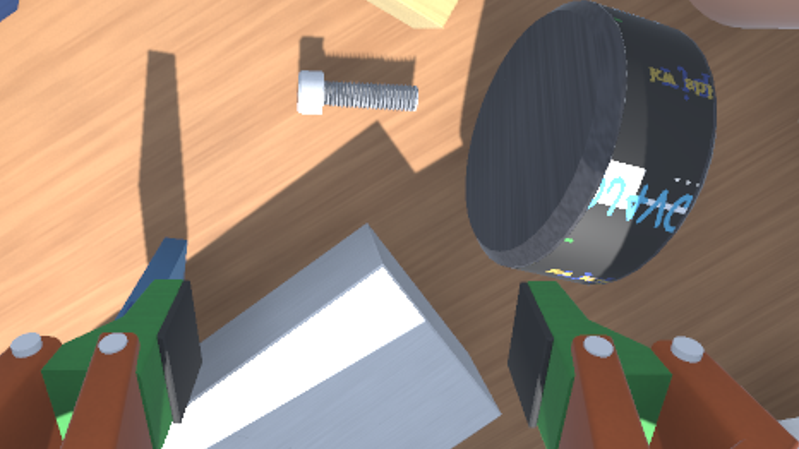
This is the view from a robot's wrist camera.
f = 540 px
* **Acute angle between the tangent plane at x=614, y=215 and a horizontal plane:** 14 deg
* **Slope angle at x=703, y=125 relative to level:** 22 deg
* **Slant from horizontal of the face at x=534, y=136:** 90 deg
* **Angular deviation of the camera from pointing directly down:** 23 deg
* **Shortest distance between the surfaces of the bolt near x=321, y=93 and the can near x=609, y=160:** 2.6 cm
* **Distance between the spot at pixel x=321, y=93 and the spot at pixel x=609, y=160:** 9.6 cm
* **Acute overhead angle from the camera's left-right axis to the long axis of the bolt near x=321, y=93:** 6 deg
